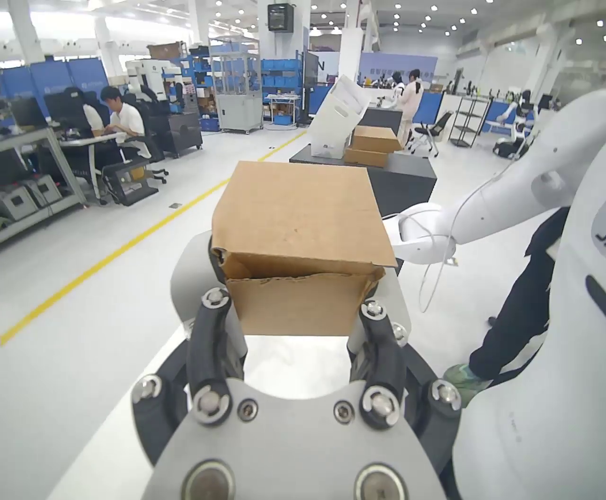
point <98, 324> distance from lens (meters) ... 1.4
point-to-point distance point <224, 56>–point <98, 324> (meters) ... 6.7
point <224, 56> depth (from camera) (meters) ... 5.4
point <427, 16> observed depth (meters) ... 5.8
